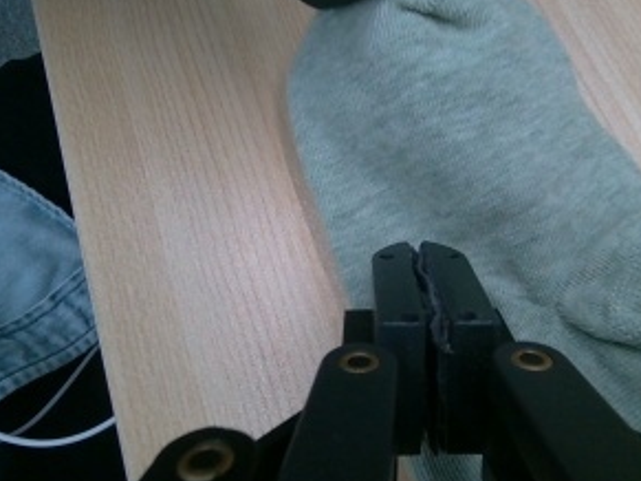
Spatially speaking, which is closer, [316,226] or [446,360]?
[446,360]

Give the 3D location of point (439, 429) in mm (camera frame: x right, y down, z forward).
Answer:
(16, 25, 62)

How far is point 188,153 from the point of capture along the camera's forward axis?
0.135 m

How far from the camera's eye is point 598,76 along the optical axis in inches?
4.65

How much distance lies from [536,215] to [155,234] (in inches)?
3.73

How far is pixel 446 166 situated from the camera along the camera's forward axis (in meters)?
0.106

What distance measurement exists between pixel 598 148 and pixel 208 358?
4.14 inches

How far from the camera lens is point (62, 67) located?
0.498ft

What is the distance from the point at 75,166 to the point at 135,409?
0.069m

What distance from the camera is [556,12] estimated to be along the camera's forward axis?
4.95 inches

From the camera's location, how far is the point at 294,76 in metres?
0.131

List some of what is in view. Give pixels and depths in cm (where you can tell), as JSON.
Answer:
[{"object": "sock", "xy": [523, 173], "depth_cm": 10.5}, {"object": "thin white cable", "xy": [7, 433]}]

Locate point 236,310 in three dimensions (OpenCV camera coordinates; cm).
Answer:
(-2.0, 1.7, 11.9)

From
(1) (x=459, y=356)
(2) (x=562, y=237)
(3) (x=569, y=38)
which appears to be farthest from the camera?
(3) (x=569, y=38)

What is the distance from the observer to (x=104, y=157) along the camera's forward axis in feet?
0.458

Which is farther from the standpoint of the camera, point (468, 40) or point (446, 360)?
point (468, 40)

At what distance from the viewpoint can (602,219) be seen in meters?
0.101

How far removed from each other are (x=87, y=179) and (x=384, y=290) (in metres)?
0.103
